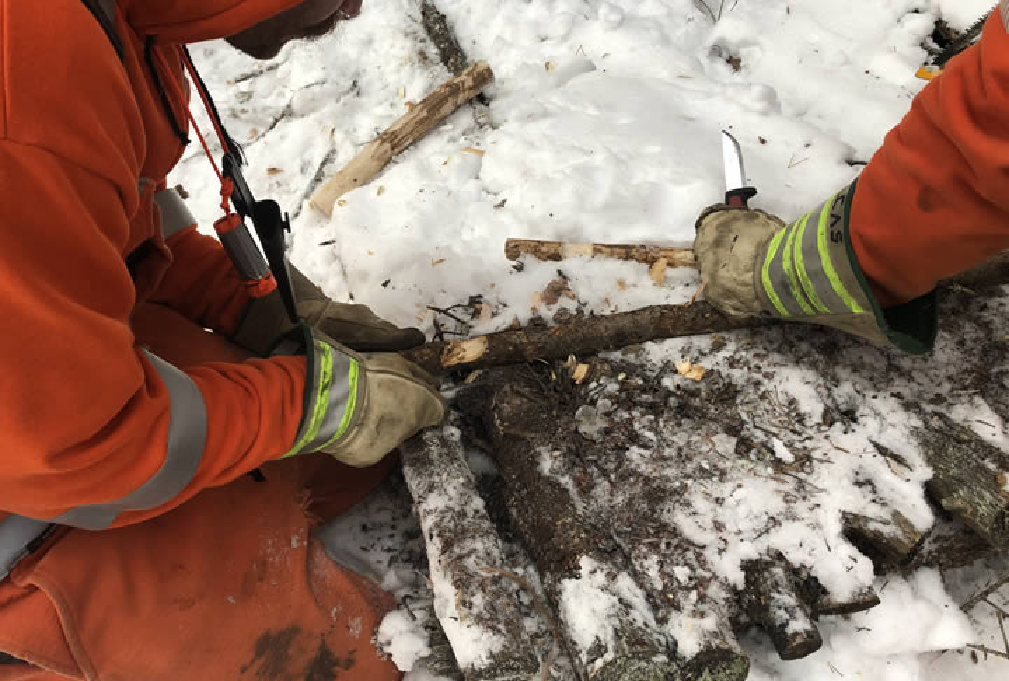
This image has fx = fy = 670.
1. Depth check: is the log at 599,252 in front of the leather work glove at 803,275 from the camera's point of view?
no
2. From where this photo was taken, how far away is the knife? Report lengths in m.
0.783
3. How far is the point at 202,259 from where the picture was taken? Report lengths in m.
0.728
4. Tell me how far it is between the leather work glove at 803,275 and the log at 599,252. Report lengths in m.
0.245
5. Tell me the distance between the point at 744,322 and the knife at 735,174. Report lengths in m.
0.199
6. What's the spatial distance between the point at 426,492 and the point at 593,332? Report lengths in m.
0.236
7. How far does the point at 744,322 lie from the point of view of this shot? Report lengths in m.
0.692
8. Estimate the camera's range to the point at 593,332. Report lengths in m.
0.699
